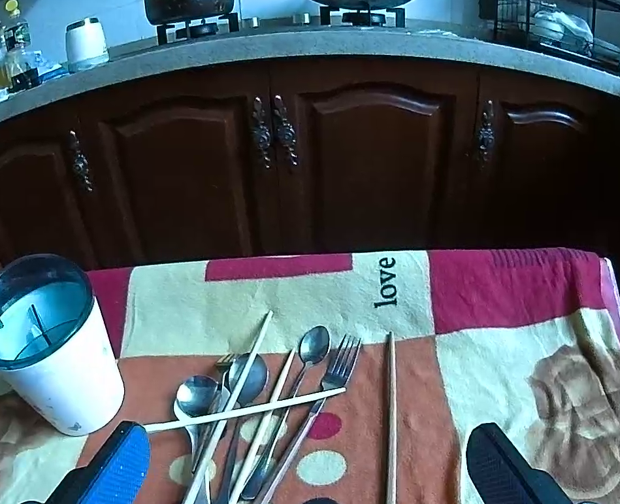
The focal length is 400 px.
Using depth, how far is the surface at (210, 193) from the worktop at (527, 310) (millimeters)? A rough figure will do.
641
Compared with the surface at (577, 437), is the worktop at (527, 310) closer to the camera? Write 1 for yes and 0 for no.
0
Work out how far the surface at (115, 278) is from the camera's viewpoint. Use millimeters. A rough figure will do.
438
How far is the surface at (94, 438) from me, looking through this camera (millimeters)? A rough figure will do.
312
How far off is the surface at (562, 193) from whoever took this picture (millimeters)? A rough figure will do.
807
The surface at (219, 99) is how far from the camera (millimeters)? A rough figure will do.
717
